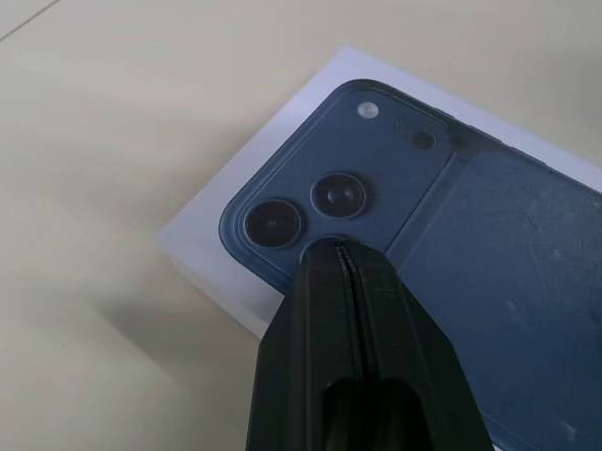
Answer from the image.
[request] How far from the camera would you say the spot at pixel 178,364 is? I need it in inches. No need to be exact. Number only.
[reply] 4
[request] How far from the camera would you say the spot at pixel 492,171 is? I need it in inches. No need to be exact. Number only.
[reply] 5
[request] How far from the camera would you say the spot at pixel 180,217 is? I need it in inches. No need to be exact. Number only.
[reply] 4
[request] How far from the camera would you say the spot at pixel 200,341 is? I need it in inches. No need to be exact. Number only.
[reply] 4
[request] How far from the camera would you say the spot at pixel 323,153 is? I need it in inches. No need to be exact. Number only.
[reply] 5
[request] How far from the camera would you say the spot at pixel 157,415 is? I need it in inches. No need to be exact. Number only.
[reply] 4
